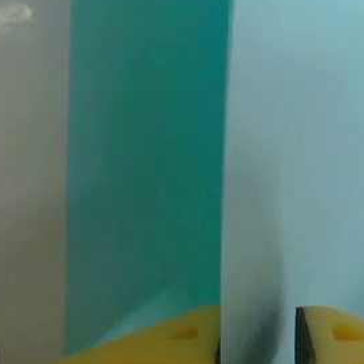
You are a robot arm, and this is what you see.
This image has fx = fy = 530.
- point (359, 267) observed depth: 126mm
- depth of the paper at (330, 80): 98mm
- estimated 3D distance, point (326, 151) to the paper at (330, 80): 14mm
- depth at point (80, 177): 93mm
- camera range to point (146, 285): 104mm
